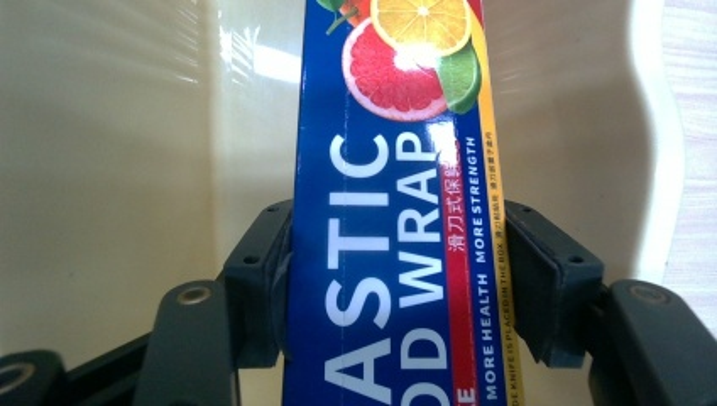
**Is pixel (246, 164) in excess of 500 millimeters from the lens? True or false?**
false

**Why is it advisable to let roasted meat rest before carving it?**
Resting allows the meat to retain more of its juices when it is carved.

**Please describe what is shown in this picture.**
A black two-fingered gripper is positioned around a printed box decorated with fruit, above a glossy cream-coloured surface.

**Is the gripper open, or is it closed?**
Partly open, around a box

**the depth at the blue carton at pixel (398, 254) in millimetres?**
around 84 millimeters

